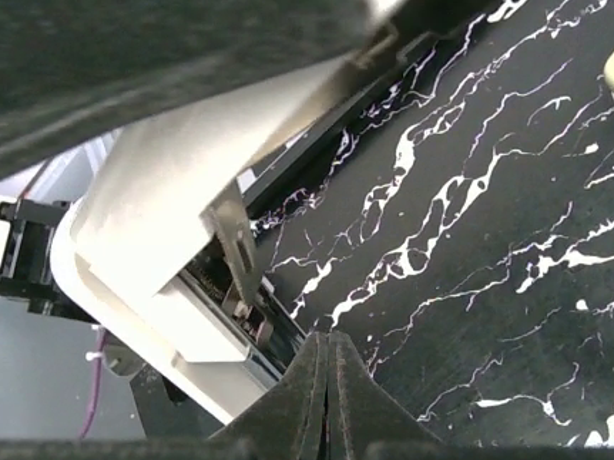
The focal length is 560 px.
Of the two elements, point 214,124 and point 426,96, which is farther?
point 426,96

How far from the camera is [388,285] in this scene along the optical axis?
1.209 feet

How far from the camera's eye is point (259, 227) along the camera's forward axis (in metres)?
0.458

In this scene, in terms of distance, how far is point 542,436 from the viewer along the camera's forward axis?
0.283 metres

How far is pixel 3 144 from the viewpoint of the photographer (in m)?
0.067

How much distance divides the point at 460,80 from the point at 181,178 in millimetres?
331

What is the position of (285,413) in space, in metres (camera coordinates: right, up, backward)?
(-0.003, -0.030, -0.089)

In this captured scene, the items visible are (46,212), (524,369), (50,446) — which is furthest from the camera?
(46,212)

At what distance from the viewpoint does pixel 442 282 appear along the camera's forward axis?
34.5 cm

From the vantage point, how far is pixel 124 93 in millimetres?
60

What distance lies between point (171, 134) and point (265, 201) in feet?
1.203

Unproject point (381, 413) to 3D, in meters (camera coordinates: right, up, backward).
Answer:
(0.012, -0.030, -0.089)

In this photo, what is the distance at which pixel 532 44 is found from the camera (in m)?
0.357

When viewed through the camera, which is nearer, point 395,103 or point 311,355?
point 311,355

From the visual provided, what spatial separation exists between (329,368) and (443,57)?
332 millimetres

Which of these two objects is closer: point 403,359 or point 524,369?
point 524,369

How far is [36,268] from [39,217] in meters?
0.035

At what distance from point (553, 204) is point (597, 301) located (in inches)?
2.44

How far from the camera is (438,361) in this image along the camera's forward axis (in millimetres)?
331

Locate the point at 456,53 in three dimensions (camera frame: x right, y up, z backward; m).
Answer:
(0.104, 0.121, -0.390)

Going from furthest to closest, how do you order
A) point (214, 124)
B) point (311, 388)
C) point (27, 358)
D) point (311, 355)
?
point (27, 358), point (311, 355), point (311, 388), point (214, 124)

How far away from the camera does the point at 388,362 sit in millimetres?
352

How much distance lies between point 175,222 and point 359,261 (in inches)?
11.74
